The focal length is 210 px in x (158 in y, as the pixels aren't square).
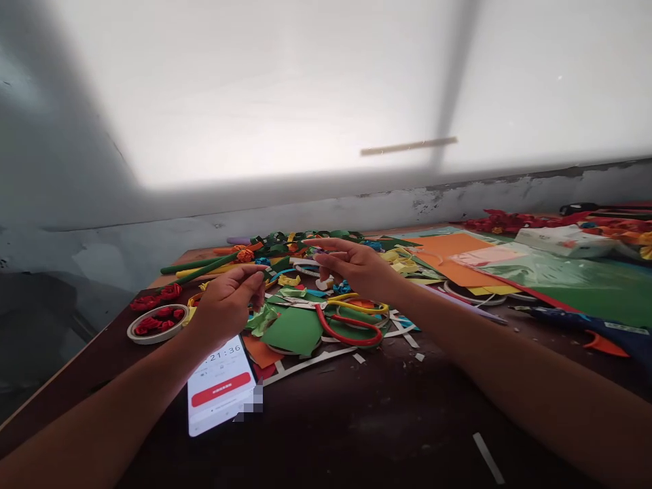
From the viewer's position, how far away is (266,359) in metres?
0.27

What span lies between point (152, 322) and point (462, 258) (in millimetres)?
624

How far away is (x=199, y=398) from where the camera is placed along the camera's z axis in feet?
0.70

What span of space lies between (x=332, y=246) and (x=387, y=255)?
0.697 ft

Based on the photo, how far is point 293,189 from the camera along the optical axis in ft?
2.21

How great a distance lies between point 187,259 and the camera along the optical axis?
598 millimetres

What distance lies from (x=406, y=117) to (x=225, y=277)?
28.85 inches

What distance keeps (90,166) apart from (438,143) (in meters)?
1.00

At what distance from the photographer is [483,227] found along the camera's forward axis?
0.74 metres

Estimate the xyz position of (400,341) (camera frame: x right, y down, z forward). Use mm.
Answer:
(97, 171, 301)

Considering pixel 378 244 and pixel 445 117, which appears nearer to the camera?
pixel 378 244

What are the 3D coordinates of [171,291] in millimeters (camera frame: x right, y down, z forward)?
(-311, 126, 393)

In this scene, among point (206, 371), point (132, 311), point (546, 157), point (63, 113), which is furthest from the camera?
point (546, 157)

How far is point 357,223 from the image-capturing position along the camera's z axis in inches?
31.88

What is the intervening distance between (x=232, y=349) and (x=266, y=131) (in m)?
0.67

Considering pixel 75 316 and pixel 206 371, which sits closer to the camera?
pixel 206 371

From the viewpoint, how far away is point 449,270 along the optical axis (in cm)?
46.4

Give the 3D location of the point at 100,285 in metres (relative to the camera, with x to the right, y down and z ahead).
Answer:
(-0.862, 0.207, 0.713)

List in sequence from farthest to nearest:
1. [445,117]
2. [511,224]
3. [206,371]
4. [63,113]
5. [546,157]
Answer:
[546,157] → [511,224] → [445,117] → [63,113] → [206,371]

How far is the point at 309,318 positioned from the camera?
0.33 metres

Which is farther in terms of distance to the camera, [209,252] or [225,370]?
[209,252]

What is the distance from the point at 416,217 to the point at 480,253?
0.37 meters

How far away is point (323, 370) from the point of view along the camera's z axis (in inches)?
10.06
